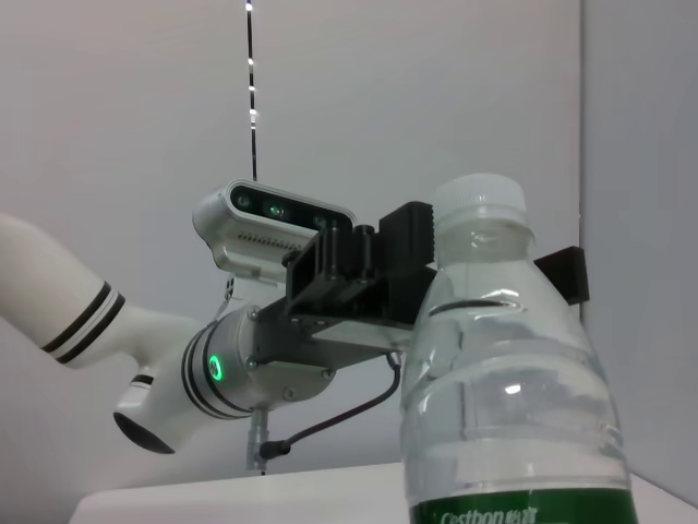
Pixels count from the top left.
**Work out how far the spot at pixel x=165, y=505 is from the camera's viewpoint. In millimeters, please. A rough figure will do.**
686 millimeters

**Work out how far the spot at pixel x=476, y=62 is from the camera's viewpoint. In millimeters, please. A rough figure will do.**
812 millimeters

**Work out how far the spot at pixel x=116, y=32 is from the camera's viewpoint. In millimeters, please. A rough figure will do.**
745 millimeters

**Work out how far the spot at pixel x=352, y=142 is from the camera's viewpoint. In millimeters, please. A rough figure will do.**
798 millimeters

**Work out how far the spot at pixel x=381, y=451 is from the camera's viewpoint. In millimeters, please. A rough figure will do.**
828 millimeters

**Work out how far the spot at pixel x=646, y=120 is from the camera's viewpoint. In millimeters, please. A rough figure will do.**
712 millimeters

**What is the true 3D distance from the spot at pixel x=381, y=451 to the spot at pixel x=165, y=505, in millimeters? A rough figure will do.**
269 millimeters

